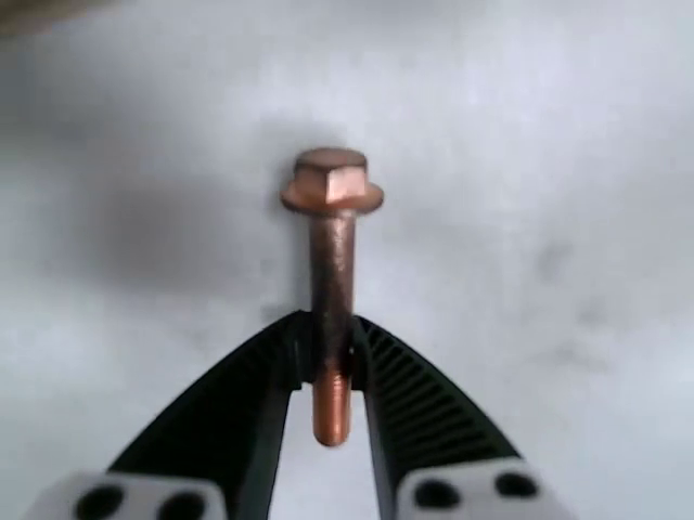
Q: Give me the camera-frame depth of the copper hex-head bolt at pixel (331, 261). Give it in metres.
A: Roughly 0.114 m.
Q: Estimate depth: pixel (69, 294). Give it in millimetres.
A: Roughly 136 mm.
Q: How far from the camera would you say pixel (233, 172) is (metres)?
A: Roughly 0.115 m.
